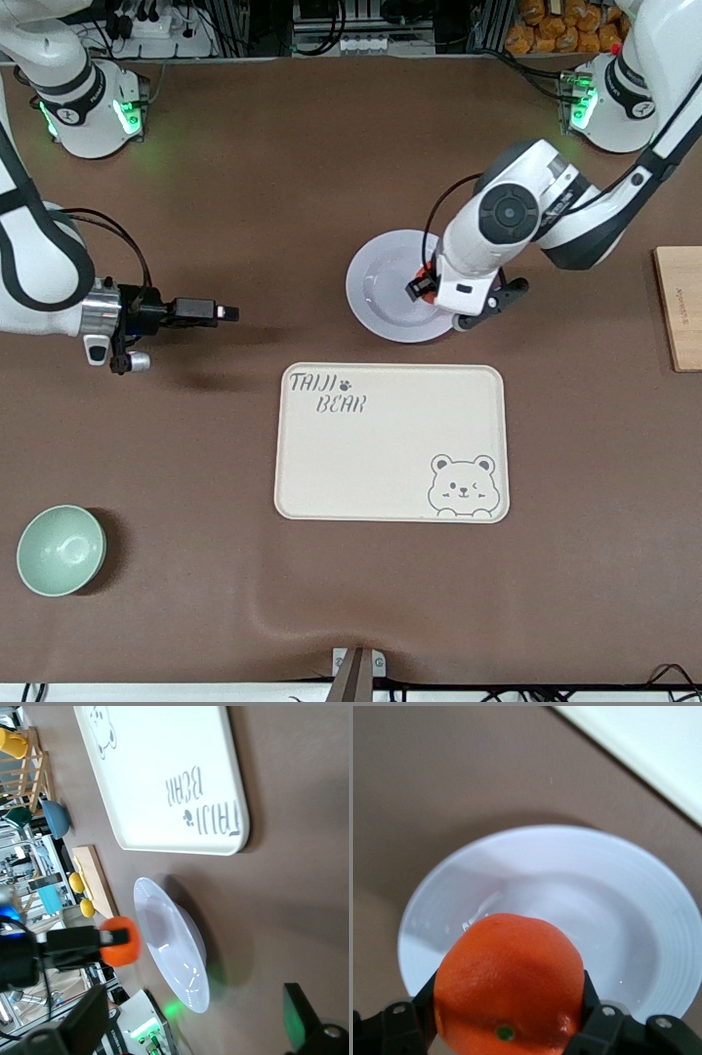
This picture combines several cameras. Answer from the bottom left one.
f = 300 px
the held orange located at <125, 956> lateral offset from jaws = Left 124 millimeters.
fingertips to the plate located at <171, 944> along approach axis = 341 millimeters.
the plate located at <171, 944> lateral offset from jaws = Left 61 millimeters.
